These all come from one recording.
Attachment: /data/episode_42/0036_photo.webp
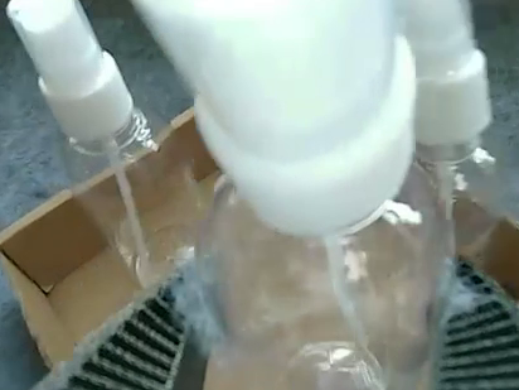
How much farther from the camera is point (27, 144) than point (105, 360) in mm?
217
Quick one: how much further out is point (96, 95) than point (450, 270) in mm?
48
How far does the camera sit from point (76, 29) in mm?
146
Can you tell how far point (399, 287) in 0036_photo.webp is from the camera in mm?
100
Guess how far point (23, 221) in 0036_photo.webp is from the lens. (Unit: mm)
231
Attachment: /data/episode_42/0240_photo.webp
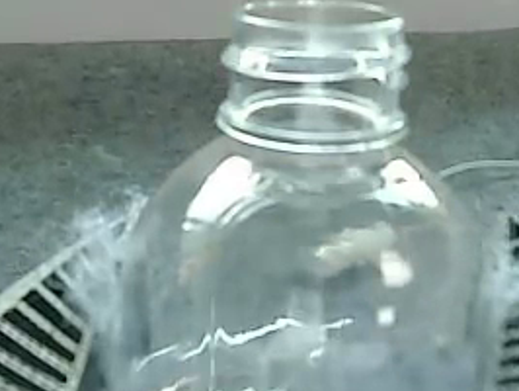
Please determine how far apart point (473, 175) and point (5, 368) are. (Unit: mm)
354
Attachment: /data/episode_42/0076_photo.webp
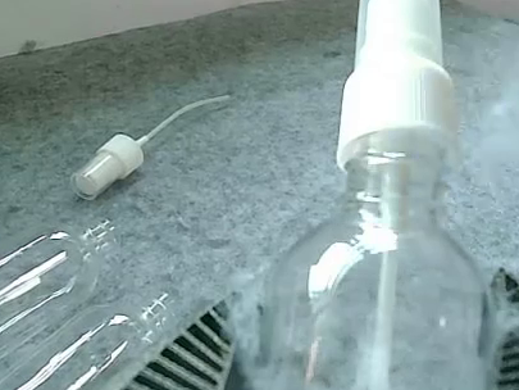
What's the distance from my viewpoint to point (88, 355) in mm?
248
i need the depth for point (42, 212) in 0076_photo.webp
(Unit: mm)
319
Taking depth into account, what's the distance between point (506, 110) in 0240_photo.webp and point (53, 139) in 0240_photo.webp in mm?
247
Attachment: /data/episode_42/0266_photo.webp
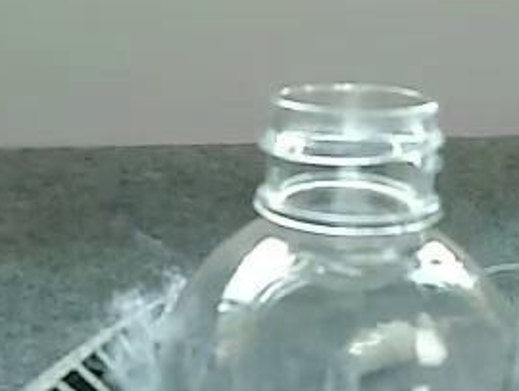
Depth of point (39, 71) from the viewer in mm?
449
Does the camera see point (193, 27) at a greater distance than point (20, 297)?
yes
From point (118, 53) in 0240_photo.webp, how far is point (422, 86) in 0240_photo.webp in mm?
169
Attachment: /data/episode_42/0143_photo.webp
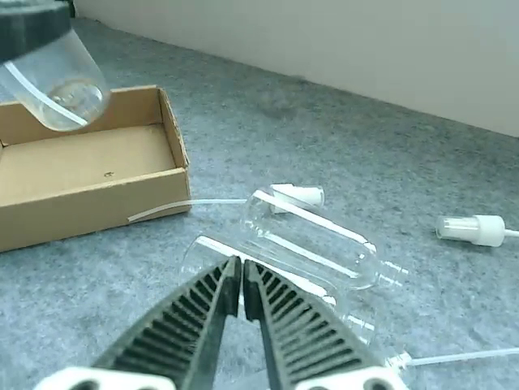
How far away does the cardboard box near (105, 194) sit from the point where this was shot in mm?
243
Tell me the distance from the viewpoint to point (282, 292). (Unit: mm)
110
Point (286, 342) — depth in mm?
88
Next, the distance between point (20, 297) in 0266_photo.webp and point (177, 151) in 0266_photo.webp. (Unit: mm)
158
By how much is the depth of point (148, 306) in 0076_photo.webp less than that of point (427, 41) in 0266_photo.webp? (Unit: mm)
250
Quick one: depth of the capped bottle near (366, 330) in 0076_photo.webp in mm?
93
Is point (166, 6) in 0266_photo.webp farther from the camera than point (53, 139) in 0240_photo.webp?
yes
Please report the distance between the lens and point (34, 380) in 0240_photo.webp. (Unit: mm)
103
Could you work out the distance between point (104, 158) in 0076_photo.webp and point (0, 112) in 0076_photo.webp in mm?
108
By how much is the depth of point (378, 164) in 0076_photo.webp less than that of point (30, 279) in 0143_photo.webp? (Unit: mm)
129
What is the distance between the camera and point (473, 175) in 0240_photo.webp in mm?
430
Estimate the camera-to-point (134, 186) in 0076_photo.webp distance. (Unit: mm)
343
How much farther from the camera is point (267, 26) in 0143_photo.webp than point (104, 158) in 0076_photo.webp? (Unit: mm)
140
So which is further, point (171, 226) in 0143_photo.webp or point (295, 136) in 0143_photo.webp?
point (295, 136) in 0143_photo.webp
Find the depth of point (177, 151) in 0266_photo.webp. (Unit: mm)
487
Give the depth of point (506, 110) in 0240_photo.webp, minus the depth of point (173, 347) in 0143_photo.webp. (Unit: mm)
402
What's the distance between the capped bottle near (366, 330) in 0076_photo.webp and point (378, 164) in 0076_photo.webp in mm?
30
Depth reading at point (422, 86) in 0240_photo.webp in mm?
493
